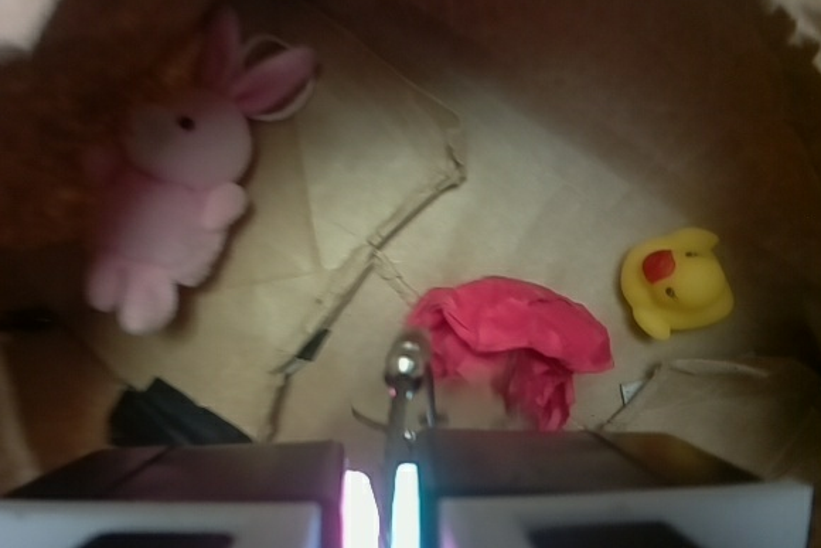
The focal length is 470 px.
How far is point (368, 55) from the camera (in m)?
0.153
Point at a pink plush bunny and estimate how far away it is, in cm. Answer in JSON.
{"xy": [184, 176], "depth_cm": 14.0}
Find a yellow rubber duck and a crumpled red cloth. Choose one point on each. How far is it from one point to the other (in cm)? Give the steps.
Yellow rubber duck: pixel (677, 282), depth ≈ 12.5 cm
Crumpled red cloth: pixel (517, 337), depth ≈ 11.7 cm
Gap across the image ≈ 5.0 cm
Depth gap = 12.5 - 11.7 = 0.8 cm
Distance = √(gap across the image² + depth gap²) = √(5.0² + 0.8²) = 5.1 cm
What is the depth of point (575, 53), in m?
0.132
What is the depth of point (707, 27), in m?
0.095
